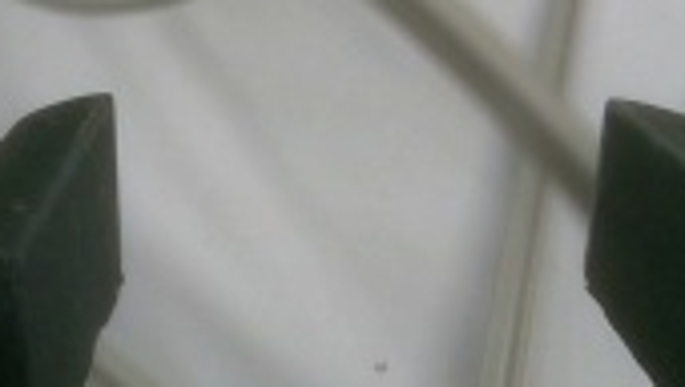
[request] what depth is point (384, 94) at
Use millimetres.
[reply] 281
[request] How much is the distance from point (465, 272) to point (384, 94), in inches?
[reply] 2.6
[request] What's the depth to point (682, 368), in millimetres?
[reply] 89
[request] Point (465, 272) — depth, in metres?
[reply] 0.246
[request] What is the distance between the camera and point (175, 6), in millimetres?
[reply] 300
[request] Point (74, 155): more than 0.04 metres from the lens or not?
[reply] Yes
